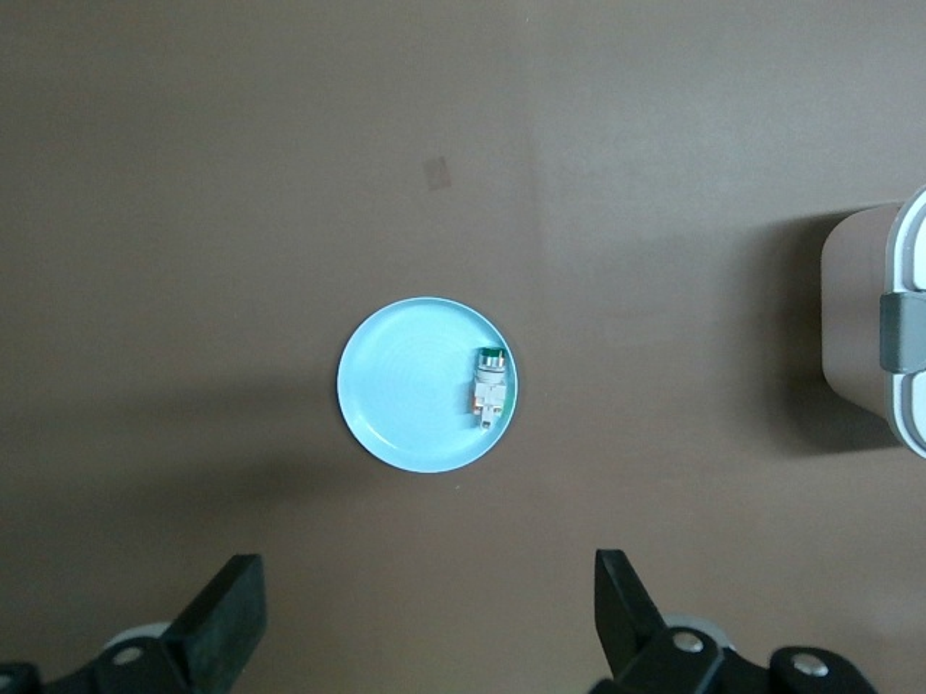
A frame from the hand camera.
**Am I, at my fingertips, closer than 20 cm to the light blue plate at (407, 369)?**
No.

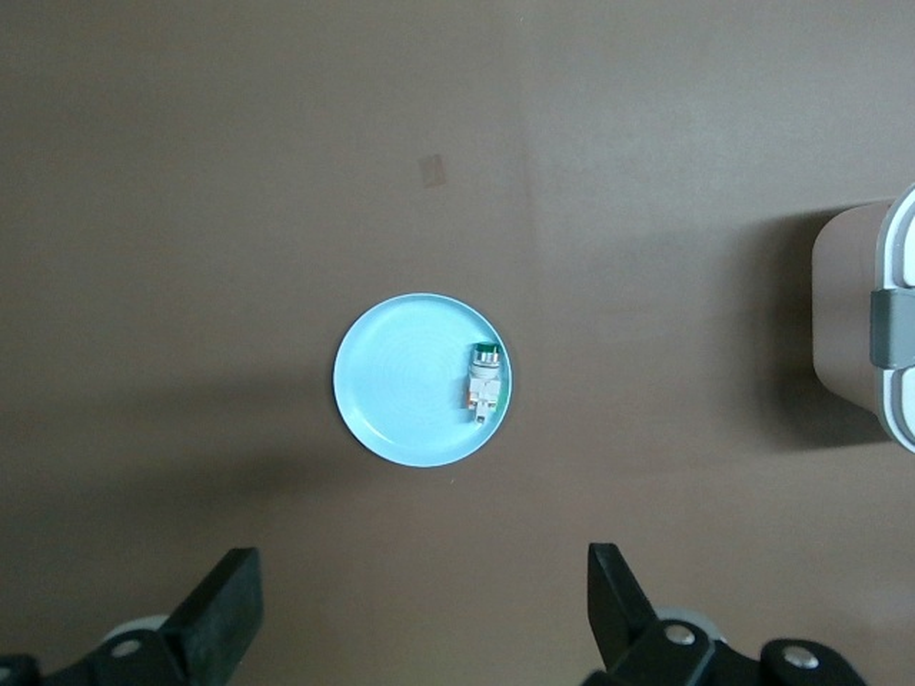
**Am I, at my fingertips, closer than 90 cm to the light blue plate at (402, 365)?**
Yes.

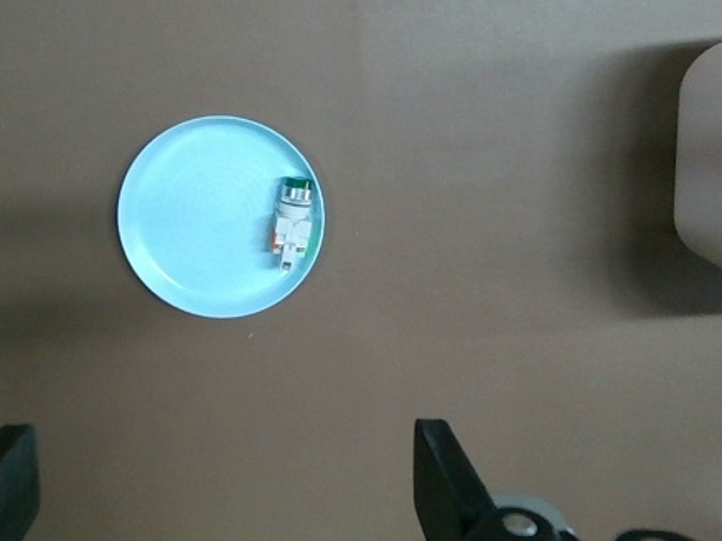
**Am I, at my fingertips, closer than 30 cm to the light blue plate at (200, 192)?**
No.

